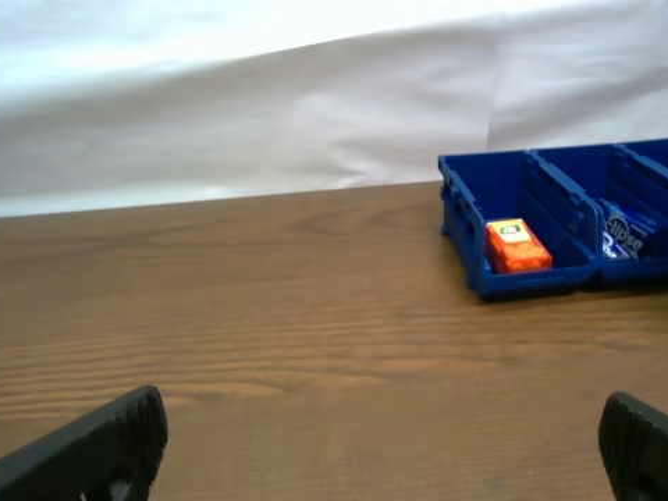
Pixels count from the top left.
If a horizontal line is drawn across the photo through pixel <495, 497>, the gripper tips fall above it.
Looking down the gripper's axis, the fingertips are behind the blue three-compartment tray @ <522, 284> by 26.1 cm.
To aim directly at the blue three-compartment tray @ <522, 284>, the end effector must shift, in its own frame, down.
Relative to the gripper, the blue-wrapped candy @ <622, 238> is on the right.
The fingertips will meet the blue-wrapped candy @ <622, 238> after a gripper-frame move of 21.0 cm right, 10.1 cm down and 32.1 cm forward.
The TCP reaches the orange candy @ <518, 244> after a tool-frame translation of 10.7 cm right, 9.5 cm down and 29.0 cm forward.
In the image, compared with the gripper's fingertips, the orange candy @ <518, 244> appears higher.
